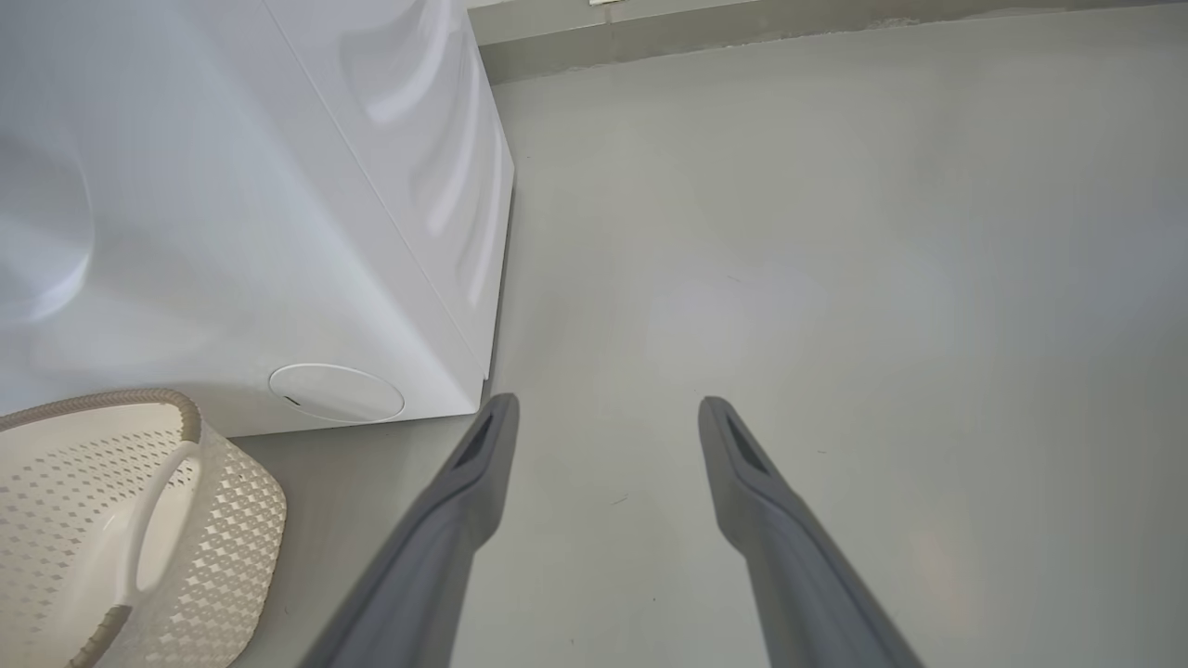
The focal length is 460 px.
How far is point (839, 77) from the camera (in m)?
0.697
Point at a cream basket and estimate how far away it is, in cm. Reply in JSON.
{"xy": [142, 508], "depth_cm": 27.0}
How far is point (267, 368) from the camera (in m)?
0.353
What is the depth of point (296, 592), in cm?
37.4
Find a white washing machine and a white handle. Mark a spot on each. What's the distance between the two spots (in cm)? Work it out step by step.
White washing machine: at (257, 159), depth ≈ 21.1 cm
White handle: at (130, 592), depth ≈ 25.3 cm
Offset in the image plane ≈ 26.2 cm
Depth offset = 25.3 - 21.1 = 4.2 cm
Total distance = sqrt(offset in the image plane^2 + depth offset^2) = sqrt(26.2^2 + 4.2^2) = 26.5 cm
